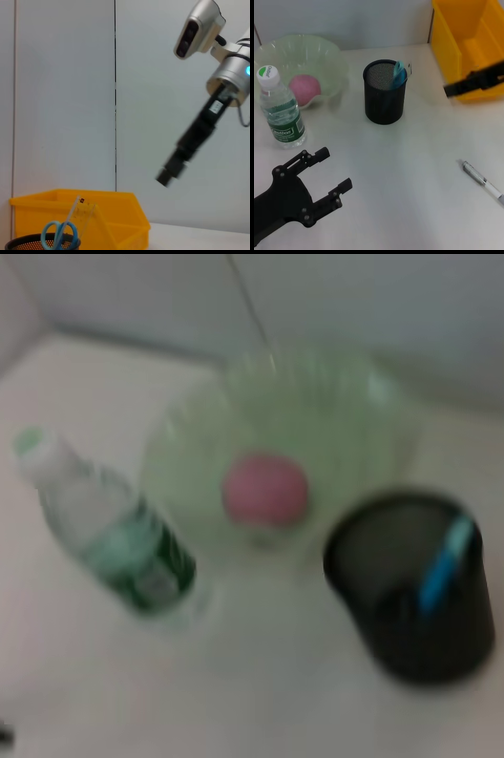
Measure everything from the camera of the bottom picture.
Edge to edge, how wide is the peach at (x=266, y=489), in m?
about 0.063 metres
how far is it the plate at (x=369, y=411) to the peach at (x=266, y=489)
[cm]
about 11.2 centimetres
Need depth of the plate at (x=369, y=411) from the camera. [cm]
about 50.7 centimetres
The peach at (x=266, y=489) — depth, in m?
about 0.458 metres
